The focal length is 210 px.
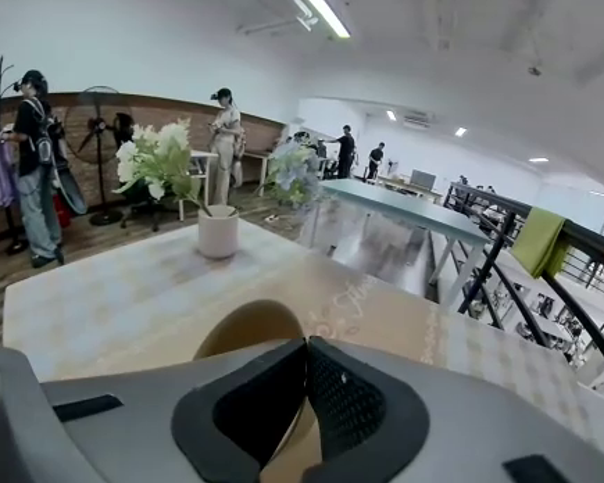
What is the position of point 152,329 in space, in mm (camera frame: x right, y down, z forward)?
(-198, 117, 232)

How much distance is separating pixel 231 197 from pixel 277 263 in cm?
312.7

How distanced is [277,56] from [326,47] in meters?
1.01

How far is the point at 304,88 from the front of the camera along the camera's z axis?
11.943ft

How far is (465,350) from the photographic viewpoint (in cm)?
27.7

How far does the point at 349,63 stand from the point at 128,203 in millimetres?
4171

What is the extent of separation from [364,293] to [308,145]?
0.976ft

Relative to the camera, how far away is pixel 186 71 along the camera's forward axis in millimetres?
2020

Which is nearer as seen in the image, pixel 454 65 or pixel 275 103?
pixel 454 65

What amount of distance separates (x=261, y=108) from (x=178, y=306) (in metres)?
3.87

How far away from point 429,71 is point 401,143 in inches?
71.19

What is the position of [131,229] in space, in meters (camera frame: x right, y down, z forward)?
(-1.755, -0.113, 1.817)

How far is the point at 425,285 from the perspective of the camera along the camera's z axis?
1.82 metres

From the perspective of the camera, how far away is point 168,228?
6.451ft

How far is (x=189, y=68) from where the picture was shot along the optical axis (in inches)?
79.84

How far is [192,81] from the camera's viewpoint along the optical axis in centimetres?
214.5

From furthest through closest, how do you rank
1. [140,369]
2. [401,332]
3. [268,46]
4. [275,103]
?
[275,103]
[268,46]
[401,332]
[140,369]

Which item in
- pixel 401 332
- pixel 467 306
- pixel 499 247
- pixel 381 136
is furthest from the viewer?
pixel 381 136

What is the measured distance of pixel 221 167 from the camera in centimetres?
232.1

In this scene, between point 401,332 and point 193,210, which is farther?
point 193,210

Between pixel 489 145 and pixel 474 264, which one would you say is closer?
pixel 474 264

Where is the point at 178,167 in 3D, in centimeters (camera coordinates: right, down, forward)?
(-23.4, -13.9, 35.1)

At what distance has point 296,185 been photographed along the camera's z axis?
33.3cm
